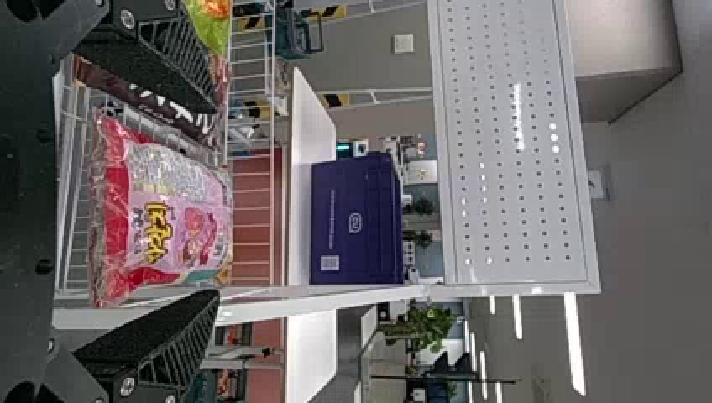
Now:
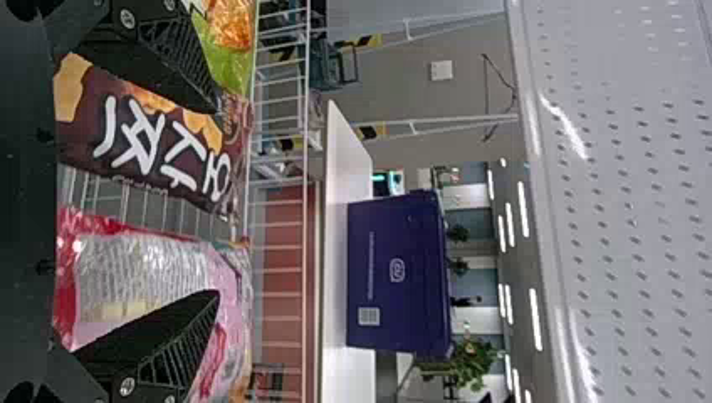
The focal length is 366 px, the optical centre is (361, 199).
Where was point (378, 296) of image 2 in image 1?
[338, 245]
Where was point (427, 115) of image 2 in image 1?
[387, 85]
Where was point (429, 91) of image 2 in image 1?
[391, 63]
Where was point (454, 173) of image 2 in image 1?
[420, 148]
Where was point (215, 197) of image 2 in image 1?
[205, 130]
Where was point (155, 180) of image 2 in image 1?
[165, 111]
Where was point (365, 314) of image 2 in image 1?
[326, 261]
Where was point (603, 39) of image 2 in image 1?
[491, 23]
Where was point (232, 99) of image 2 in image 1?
[215, 58]
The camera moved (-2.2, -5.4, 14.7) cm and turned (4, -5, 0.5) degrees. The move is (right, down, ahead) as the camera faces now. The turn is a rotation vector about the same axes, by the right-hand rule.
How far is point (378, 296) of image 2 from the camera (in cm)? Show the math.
Match in image 1: (338, 245)
Lens distortion: small
Without the rotation = (338, 245) rotated by (-4, 5, -0.5) degrees = (370, 271)
Parallax in y = 271 - 296 = -25 px
Pixels from centre = 271 - 199 = 72 px
Depth = (focal length · move down - pixels from centre · move ahead) / parallax = (366 · (-5.4) - 72 · 14.7) / (-25) = (-1976.4 - 1058.4) / (-25) = -3034.8 / (-25) = 121.4 cm
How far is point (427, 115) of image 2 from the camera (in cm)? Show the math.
Match in image 1: (387, 85)
Lens distortion: small
Without the rotation = (387, 85) rotated by (-4, 5, -0.5) degrees = (418, 111)
Parallax in x = 418 - 427 = -9 px, too small to triangulate
Estimated depth ≈ 220.7 cm
